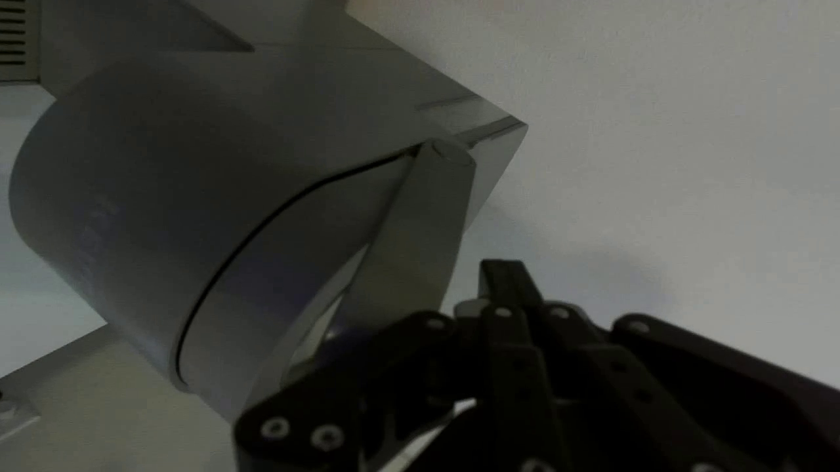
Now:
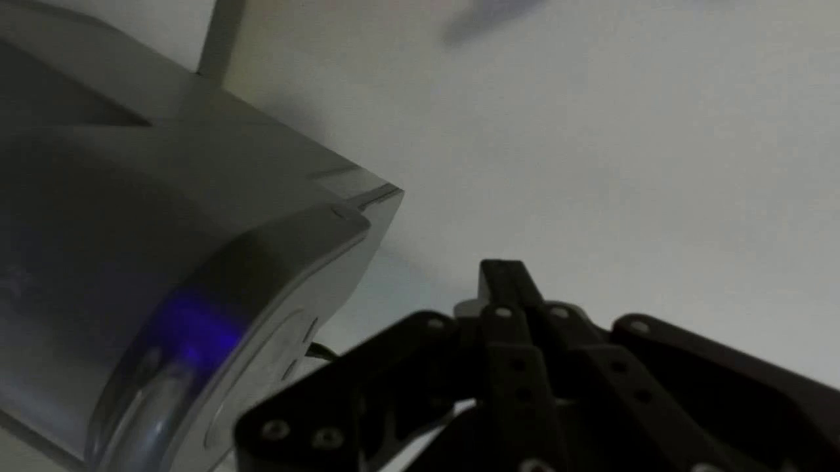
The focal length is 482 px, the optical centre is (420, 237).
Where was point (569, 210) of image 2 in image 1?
[717, 173]
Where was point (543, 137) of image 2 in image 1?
[692, 83]
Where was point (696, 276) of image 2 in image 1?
out of view
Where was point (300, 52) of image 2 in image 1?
out of view
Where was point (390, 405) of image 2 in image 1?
on the gripper
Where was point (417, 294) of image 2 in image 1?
[523, 256]
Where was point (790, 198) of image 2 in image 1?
out of view
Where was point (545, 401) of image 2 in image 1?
on the gripper
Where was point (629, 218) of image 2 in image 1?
[797, 187]
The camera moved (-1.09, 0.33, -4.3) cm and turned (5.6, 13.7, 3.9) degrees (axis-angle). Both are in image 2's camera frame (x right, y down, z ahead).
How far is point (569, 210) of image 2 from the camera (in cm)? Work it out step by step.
Same point in image 1: (717, 173)
Lens distortion: small
With the camera's turn undone = (717, 173) rotated by (-5.6, -13.7, -3.9) degrees = (571, 211)
Shift in x = 571 − 569 = 2 px, too small to triangulate
Depth ≈ 73.7 cm
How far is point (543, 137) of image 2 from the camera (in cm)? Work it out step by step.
Same point in image 1: (692, 83)
Lens distortion: small
With the camera's turn undone = (692, 83) rotated by (-5.6, -13.7, -3.9) degrees = (543, 133)
Shift in y = 133 − 137 = -4 px, too small to triangulate
Depth ≈ 71.8 cm
